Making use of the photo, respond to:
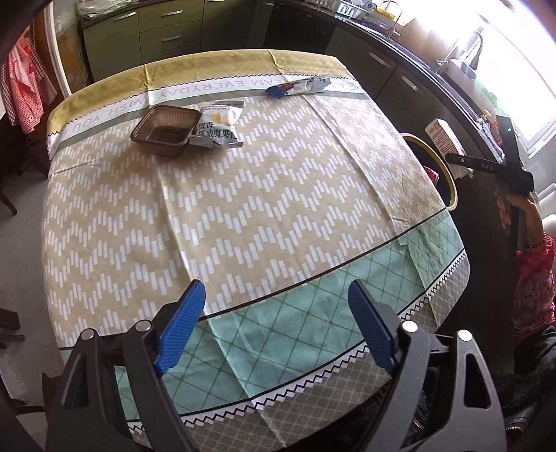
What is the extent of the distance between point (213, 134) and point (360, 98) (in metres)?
0.337

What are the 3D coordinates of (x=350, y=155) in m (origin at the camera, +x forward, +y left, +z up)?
(0.275, -0.104, 0.101)

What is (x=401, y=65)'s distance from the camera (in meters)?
0.549

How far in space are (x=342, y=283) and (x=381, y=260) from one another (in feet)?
0.197

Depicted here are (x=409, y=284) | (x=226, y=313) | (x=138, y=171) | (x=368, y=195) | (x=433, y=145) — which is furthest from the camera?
(x=433, y=145)

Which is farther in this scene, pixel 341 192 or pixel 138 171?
pixel 341 192

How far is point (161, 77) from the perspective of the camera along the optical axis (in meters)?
0.261

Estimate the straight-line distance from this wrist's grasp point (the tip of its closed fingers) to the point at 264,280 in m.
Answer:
0.058

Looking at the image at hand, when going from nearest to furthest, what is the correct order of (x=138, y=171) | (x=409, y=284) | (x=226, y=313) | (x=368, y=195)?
(x=226, y=313), (x=138, y=171), (x=409, y=284), (x=368, y=195)

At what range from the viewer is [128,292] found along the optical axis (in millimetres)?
152

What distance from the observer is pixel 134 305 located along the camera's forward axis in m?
0.149

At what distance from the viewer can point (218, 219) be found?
19.8 centimetres

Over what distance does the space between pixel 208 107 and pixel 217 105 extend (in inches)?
0.56

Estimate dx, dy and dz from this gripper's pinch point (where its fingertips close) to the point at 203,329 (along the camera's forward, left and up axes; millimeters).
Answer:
(27, 60, -50)

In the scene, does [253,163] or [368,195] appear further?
[368,195]

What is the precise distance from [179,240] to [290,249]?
0.104 metres

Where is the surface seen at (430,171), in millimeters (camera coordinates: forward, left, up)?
(454, -416, 152)

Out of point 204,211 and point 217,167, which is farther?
point 217,167

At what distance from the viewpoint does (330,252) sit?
211 mm

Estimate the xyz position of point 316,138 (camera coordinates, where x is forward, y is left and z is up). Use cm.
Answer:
(27.3, -5.6, 12.3)

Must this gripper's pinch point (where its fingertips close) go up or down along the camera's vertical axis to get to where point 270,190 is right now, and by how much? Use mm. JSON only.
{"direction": "up", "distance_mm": 74}

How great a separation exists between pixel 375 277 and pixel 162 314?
20.7 centimetres

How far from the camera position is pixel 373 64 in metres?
0.651

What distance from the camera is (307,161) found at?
0.824 feet

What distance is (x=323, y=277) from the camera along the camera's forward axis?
19.9cm

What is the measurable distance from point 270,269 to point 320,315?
0.064m

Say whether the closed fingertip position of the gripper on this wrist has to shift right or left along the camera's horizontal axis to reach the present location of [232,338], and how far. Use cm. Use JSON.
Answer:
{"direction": "left", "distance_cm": 3.6}
